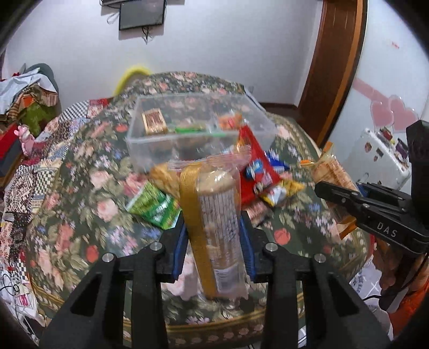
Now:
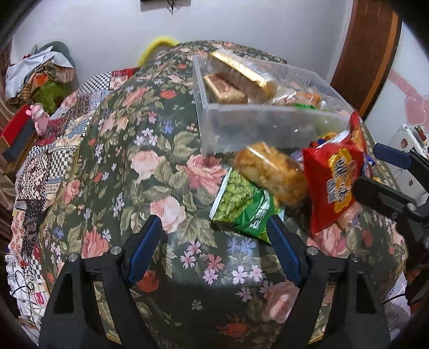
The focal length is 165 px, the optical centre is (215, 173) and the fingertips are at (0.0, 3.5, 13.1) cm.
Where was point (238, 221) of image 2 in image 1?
[146, 214]
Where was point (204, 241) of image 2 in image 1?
[126, 228]
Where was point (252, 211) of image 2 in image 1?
[155, 208]
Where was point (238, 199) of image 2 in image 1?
[146, 200]
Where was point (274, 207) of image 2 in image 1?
[173, 206]
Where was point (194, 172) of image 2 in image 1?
[128, 185]
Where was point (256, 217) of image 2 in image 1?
[157, 212]
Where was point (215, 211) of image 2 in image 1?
[131, 207]
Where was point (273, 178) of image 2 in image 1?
[172, 186]
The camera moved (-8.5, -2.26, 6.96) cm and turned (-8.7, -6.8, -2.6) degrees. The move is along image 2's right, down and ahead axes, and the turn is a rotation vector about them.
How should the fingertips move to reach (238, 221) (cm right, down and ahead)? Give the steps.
Same point in image 1: (146, 214)
Lens distortion: too large to triangulate
Estimated depth ≈ 13.5 cm
Right of the camera ≈ 2.0 cm
Down from the camera ≈ 4.1 cm
From the fingertips = (right, down, depth) − fingertips = (2.0, 4.1, 13.5) − (0.0, 3.5, 13.1) = (2.0, 0.6, 0.4) cm
Would the fingertips close on that exact spot? yes
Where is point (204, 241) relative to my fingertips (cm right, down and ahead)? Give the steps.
Same point in image 1: (126, 228)
Lens distortion: too large to triangulate
Estimated depth ≈ 13.4 cm
Right of the camera ≈ -0.9 cm
Down from the camera ≈ 5.9 cm
From the fingertips = (right, down, depth) − fingertips = (-0.9, 5.9, 13.4) − (0.0, 3.5, 13.1) = (-0.9, 2.4, 0.3) cm
Would the fingertips close on that exact spot? no
